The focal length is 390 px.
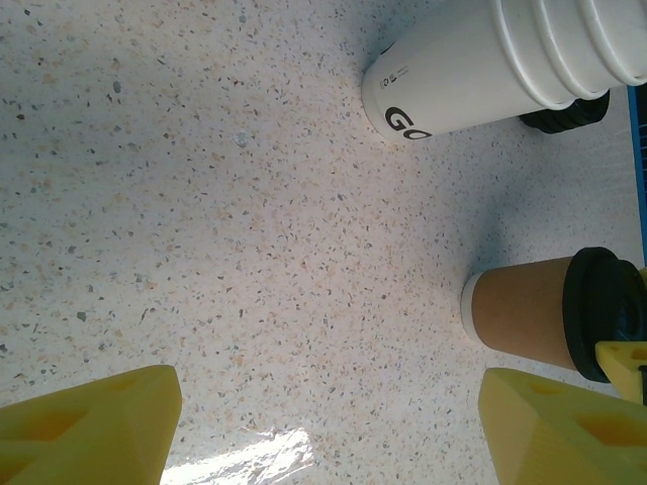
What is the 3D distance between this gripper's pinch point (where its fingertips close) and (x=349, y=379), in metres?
0.162

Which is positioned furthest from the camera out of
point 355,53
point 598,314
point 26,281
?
point 355,53

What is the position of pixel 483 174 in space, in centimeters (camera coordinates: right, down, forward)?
(14.4, -6.1, 35.2)

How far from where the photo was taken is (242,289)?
21.0 centimetres

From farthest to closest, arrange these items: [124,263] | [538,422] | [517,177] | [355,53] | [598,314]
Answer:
[517,177] > [355,53] > [598,314] > [124,263] > [538,422]

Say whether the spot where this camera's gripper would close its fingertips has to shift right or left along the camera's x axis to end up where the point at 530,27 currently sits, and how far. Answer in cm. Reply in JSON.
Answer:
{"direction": "right", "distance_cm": 8.9}

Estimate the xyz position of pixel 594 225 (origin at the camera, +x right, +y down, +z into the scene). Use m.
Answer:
(0.341, -0.020, 0.489)

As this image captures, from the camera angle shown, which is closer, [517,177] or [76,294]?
[76,294]

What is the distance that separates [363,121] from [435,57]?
7.0 cm

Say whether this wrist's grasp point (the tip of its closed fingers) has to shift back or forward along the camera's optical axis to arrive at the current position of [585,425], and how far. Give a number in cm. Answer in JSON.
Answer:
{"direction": "back", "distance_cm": 2.4}

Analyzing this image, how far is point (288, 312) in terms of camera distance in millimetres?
225

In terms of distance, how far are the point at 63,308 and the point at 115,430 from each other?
0.119 m

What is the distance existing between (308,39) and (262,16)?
33 millimetres

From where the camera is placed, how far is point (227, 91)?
0.703ft

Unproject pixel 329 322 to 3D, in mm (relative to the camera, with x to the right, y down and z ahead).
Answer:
(3, 49, 240)

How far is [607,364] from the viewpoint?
223 mm

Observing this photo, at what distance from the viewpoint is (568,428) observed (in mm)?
63

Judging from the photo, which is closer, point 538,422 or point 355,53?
point 538,422

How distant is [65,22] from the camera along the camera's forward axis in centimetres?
17.2

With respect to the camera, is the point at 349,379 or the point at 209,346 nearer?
the point at 209,346

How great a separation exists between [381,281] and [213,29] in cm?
18.2

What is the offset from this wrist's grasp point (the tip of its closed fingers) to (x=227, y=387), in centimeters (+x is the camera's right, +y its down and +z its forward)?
(-5.0, 4.0, 10.7)

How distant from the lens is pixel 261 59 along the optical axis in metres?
0.229

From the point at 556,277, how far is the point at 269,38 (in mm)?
234

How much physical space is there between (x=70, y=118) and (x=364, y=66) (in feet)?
0.622

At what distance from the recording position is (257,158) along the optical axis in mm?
222

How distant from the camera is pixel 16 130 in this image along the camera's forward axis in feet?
0.521
